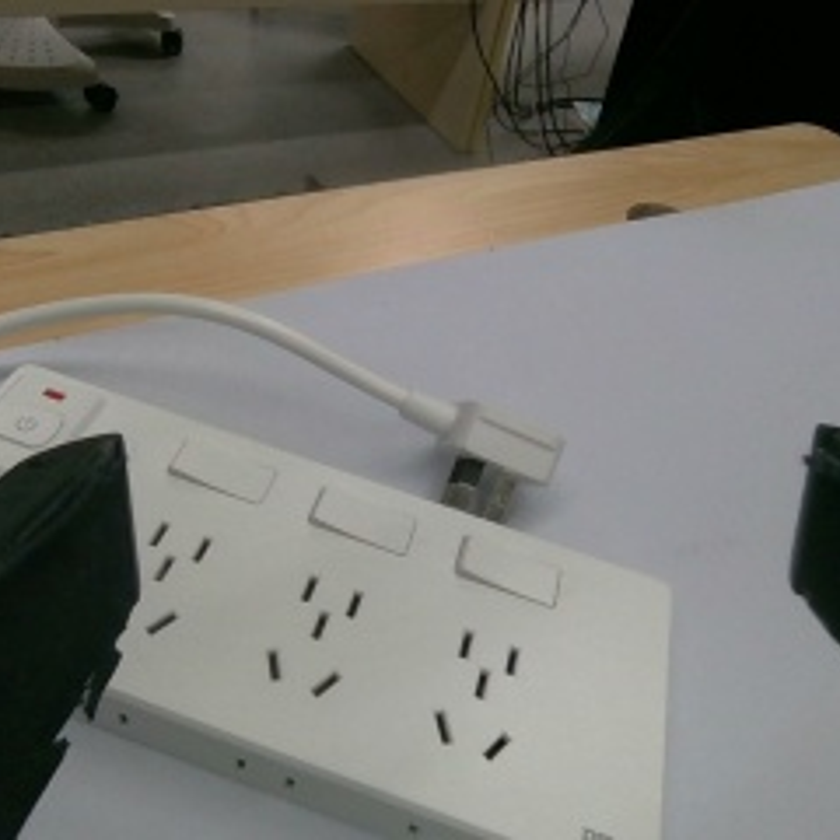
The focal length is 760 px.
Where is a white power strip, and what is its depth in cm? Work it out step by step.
Pixel: (393, 659)
Edges: (217, 770), (323, 466)
Span in the image = √((323 - 217)² + (770 - 466)²) = 322 px
Physical span ≈ 8.8 cm
Depth = focal length · physical span / span in the image = 760 · 8.8 / 322 = 20.8 cm
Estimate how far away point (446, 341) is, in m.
0.32
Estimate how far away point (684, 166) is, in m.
0.51
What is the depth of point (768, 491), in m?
0.29
